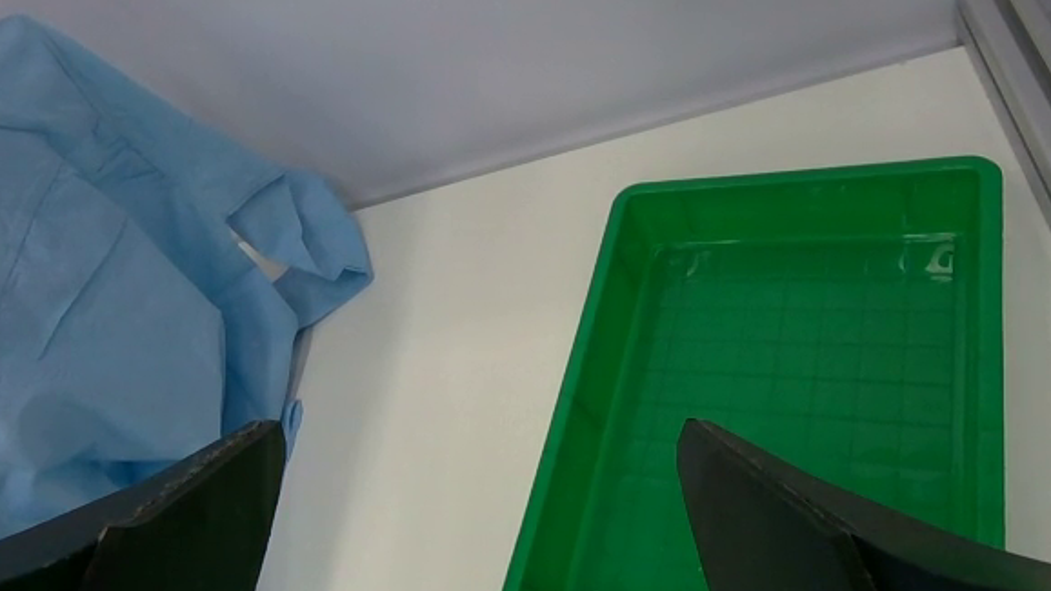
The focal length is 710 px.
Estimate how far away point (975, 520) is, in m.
0.34
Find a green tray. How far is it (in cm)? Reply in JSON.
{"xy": [811, 311], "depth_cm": 48.9}
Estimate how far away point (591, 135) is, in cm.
70.6
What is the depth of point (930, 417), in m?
0.42
